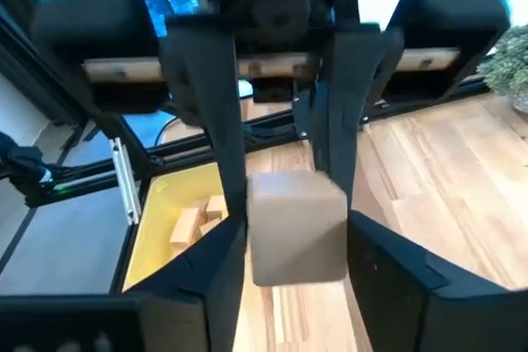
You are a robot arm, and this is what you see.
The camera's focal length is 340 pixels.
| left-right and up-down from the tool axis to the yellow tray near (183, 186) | 140 millimeters to the left; 161 millimeters down. |
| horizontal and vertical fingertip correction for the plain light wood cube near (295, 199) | 2 millimeters to the left; 14 millimeters up. |
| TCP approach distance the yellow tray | 393 millimeters. |
